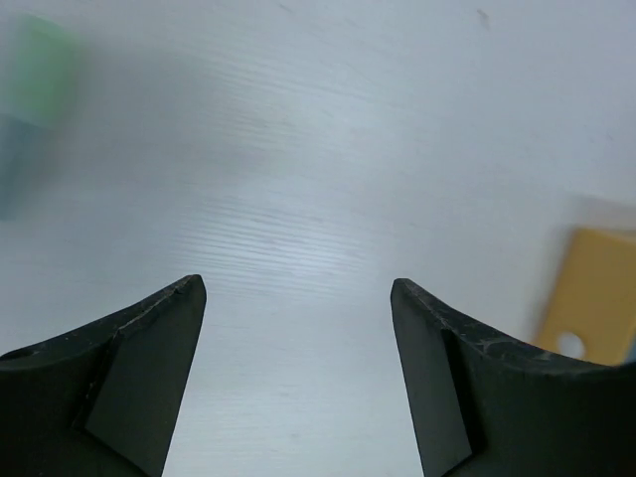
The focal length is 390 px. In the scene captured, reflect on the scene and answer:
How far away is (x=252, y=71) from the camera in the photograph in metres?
0.21

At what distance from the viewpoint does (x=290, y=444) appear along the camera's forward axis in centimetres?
31.4

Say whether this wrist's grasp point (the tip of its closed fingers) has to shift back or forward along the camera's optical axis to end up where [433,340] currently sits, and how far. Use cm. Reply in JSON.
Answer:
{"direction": "back", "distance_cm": 5.2}

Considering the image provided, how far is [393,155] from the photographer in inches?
10.01

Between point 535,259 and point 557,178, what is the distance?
0.07 m

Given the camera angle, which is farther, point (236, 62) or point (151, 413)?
point (236, 62)

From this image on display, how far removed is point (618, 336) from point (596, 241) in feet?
0.23

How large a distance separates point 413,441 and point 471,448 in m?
0.32

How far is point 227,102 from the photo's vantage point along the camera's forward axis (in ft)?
0.70

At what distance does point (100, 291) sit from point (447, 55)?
0.26m

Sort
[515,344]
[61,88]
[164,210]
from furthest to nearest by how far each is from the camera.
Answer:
1. [164,210]
2. [61,88]
3. [515,344]

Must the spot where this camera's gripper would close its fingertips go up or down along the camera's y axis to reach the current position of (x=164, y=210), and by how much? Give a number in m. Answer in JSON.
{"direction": "up", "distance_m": 0.035}

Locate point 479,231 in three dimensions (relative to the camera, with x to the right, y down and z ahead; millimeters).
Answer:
(129, -9, 296)

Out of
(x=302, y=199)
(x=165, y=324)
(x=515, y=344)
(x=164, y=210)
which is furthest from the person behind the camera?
(x=302, y=199)

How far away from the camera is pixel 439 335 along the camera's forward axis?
0.09m

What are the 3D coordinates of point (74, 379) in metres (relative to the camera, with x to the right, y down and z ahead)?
(-0.043, 0.025, 0.069)

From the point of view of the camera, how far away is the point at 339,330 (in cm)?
28.9

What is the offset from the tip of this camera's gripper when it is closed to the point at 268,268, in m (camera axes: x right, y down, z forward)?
(-0.022, 0.001, 0.106)

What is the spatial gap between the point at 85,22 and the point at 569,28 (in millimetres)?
295

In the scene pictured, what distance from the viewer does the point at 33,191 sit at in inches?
7.97

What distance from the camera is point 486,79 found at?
25.5 centimetres

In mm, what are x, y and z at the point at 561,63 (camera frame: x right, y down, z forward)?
(174, -124, 268)

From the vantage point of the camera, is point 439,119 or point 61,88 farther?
point 439,119

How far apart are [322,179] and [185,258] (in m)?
0.10

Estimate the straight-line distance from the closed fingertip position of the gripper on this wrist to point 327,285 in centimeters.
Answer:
12.5

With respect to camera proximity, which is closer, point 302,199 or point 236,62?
point 236,62

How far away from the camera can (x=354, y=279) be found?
0.910ft
